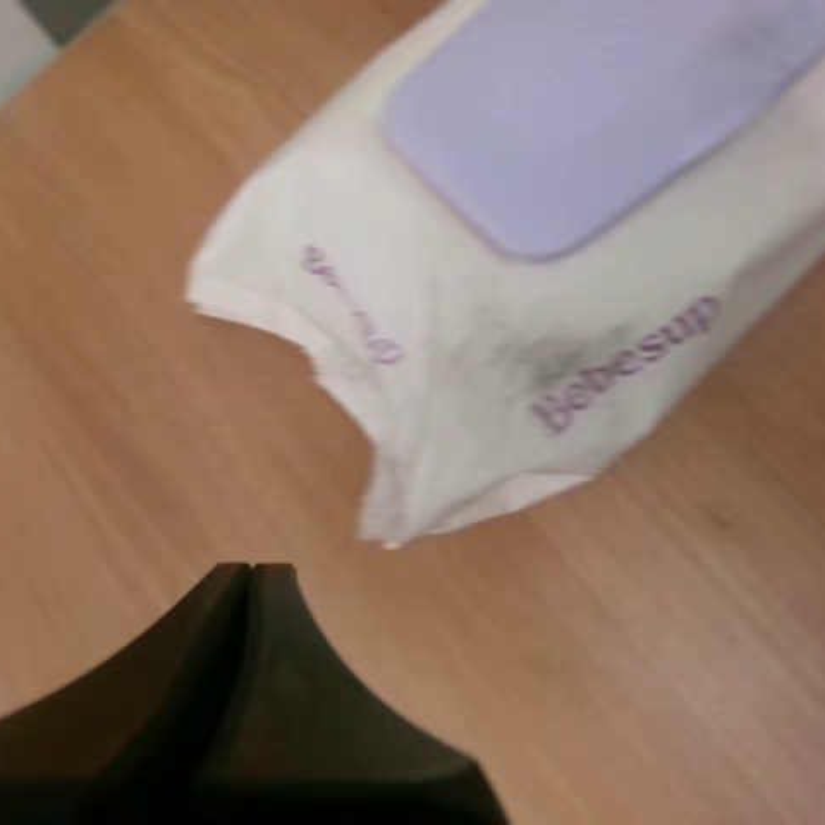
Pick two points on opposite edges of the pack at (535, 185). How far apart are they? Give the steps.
Physical size ≈ 12.1 cm
Edge pixels: (398, 39), (707, 370)
Size in the image = √((707 - 398)² + (370 - 39)²) = 453 px
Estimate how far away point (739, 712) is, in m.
0.188
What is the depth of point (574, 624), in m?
0.203
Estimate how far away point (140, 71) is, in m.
0.289
